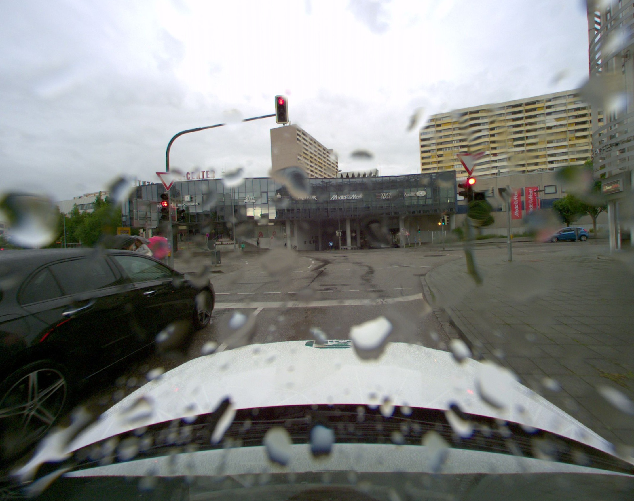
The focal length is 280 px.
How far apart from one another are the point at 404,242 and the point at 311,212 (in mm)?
16790

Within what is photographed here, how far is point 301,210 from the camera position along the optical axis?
48.0 metres

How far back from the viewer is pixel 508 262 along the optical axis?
1139 centimetres

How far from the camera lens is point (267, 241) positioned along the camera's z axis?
2050 inches

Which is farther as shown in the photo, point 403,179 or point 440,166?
point 403,179

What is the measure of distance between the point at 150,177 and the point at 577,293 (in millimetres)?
13363

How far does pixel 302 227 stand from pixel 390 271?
1788 inches

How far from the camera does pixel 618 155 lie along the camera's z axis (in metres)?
9.52

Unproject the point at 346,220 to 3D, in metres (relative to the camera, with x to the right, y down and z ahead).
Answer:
(5.67, -5.68, 52.64)

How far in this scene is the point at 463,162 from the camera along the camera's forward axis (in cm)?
868

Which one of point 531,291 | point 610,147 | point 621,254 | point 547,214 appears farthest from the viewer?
point 547,214

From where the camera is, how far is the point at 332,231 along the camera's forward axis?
7252 centimetres

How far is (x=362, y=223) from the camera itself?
60.2m

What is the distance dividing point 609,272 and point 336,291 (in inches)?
296

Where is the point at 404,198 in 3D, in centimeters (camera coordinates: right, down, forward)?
(1549, -912, 4871)

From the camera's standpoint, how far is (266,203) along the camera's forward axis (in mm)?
46662

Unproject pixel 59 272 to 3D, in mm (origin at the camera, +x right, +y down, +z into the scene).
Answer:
(-2302, 191, 2580)

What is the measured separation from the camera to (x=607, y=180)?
1089 cm

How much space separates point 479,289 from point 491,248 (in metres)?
18.8

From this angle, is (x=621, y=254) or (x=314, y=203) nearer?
(x=621, y=254)

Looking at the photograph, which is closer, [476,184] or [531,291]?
[531,291]

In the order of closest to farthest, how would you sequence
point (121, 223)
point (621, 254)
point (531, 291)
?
point (531, 291)
point (621, 254)
point (121, 223)

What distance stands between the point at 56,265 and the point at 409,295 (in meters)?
5.87
